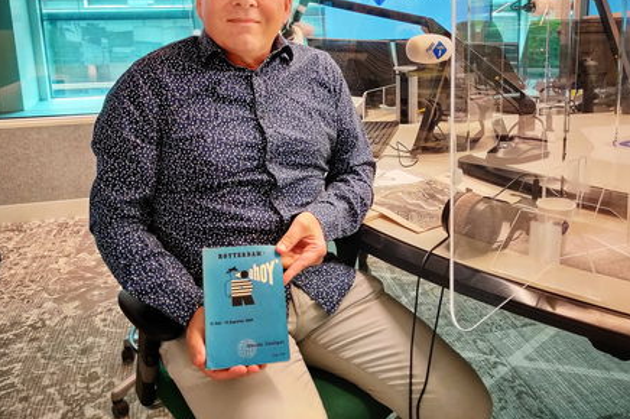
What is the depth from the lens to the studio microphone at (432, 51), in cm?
175.0
